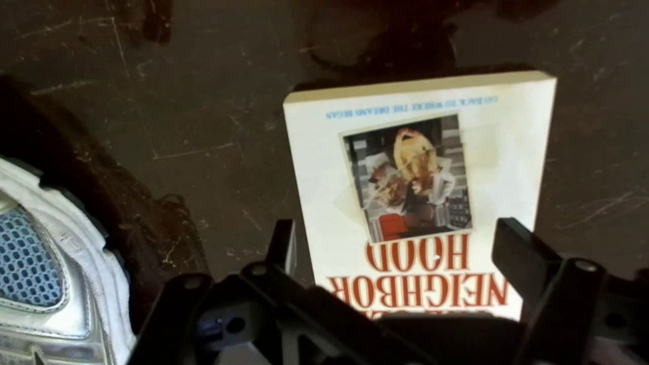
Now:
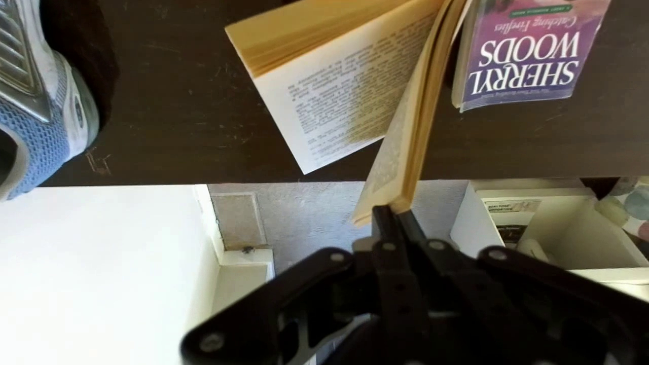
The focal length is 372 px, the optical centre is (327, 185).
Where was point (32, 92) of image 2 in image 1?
out of view
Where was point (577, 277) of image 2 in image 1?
on the gripper
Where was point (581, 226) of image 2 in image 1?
out of view
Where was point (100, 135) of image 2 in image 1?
out of view
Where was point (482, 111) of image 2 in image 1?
out of view
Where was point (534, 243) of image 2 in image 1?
out of view
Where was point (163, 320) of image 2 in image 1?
out of view
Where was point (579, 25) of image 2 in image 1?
out of view
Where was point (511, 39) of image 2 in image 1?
out of view
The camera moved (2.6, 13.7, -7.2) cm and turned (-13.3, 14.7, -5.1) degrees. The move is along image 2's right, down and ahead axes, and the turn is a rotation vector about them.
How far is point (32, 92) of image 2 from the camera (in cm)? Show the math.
Match in image 1: out of view, so can't triangulate
Depth ≈ 26.8 cm
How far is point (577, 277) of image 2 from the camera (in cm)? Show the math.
Match in image 1: it moves with the camera, so can't triangulate
Depth ≈ 10.9 cm
